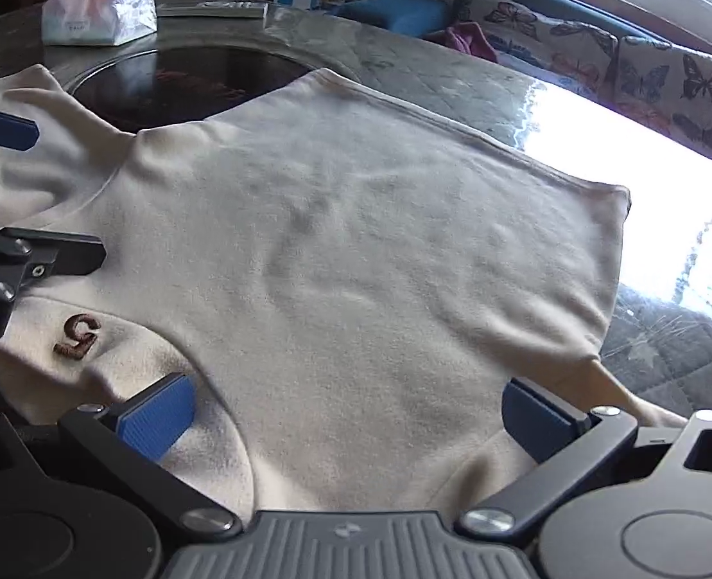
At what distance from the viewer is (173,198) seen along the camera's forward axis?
0.236 metres

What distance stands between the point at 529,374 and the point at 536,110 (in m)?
0.367

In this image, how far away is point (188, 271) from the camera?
0.656ft

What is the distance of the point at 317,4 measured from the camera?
336.7cm

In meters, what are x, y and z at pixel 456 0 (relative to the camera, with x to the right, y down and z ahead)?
(0.407, -1.141, 1.626)

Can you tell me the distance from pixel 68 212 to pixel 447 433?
20.4 cm

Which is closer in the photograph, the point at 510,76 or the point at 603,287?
the point at 603,287

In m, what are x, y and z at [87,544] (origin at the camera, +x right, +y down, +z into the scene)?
(-0.034, 0.033, 0.047)

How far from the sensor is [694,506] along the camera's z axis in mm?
51

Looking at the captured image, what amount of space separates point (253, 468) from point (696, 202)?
45.6 centimetres

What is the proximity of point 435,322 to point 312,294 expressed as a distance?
5.3 centimetres

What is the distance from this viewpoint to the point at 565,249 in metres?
0.257

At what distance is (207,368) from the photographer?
0.165 meters

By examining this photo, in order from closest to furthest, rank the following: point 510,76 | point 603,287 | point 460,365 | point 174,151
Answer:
1. point 460,365
2. point 603,287
3. point 174,151
4. point 510,76

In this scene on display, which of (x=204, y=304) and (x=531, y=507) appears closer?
(x=531, y=507)

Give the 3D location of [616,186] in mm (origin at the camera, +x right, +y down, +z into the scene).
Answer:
(191, -74, 308)

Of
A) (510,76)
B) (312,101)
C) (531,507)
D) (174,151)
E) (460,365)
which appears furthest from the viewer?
(510,76)

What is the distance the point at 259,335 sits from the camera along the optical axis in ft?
0.599

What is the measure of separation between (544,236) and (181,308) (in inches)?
7.93

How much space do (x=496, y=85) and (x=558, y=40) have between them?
4.383 ft

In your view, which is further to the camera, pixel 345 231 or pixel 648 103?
pixel 648 103

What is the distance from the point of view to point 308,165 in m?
0.278

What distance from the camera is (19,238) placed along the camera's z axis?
0.151m
